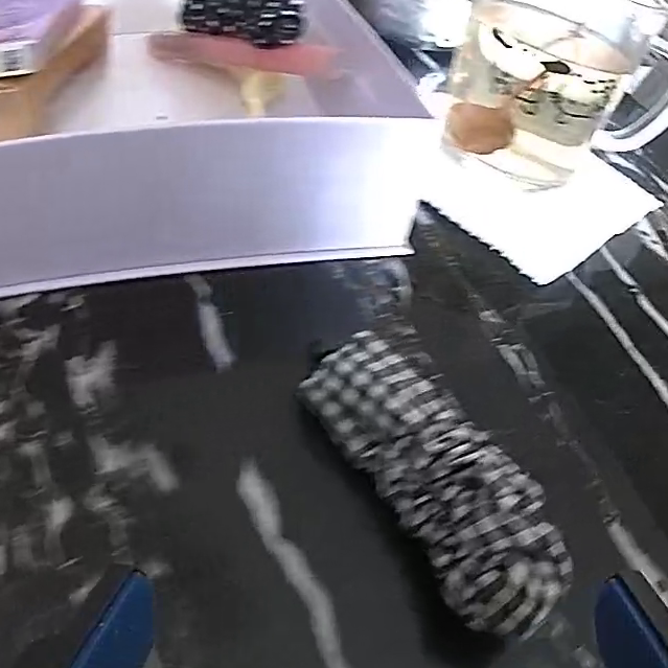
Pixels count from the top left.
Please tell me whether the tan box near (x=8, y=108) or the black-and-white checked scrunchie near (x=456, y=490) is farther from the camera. the tan box
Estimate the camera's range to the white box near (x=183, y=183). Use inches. about 7.3 in
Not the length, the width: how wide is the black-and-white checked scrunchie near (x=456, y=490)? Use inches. about 1.2 in
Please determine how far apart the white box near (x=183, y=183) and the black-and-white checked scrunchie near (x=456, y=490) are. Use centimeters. about 12.3 cm
